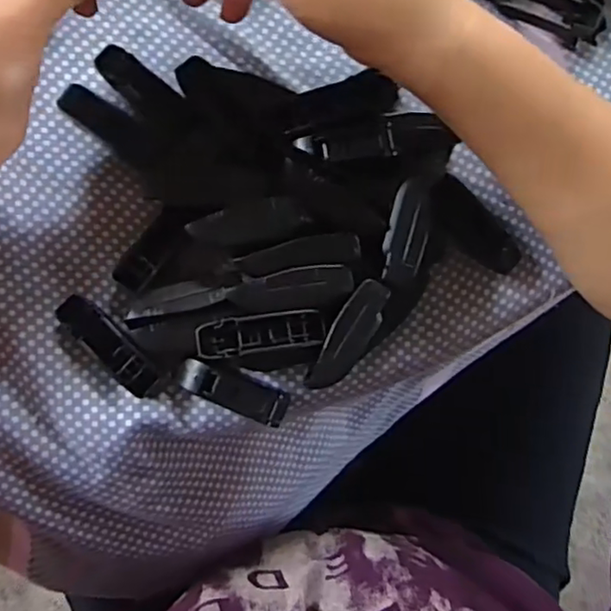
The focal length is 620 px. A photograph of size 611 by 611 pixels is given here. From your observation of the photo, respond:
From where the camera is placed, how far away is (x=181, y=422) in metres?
0.298

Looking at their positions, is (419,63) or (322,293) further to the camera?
(322,293)

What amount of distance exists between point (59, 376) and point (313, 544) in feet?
0.649

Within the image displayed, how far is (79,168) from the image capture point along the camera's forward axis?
29.5 centimetres

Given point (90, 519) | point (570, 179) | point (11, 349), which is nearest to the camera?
point (570, 179)

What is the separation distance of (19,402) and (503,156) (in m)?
0.247

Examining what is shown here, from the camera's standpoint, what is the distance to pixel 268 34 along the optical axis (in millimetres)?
307

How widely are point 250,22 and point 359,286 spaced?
0.470 ft

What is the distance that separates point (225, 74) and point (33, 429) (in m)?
0.187

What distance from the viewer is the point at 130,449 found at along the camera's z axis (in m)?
0.297

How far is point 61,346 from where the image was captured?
0.290 m

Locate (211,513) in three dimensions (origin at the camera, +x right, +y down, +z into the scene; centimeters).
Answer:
(-5.4, 12.1, 35.9)

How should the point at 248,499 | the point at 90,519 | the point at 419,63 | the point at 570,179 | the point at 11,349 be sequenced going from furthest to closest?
the point at 248,499
the point at 90,519
the point at 11,349
the point at 570,179
the point at 419,63

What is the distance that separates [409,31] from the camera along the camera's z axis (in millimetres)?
221

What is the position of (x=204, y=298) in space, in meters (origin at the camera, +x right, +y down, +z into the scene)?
(-0.046, -0.003, 0.281)

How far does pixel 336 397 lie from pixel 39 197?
0.174 metres

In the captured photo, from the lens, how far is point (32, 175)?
295 mm

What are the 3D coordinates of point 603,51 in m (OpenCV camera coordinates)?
(0.156, -0.133, 0.324)

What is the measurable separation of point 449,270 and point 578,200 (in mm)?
73

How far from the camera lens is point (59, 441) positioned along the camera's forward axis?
0.295m

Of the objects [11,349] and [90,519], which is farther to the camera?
[90,519]

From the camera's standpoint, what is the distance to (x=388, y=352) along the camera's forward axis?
308mm

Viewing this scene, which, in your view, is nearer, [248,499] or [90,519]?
[90,519]
